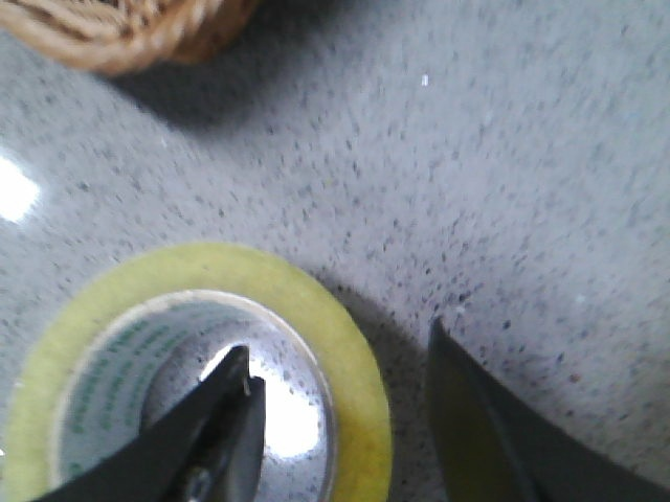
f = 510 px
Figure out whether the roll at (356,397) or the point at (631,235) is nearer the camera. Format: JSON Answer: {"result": "roll at (356,397)"}
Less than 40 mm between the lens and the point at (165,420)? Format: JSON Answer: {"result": false}
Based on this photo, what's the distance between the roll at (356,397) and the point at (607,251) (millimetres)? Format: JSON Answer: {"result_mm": 113}
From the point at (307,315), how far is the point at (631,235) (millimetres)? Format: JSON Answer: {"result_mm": 127}
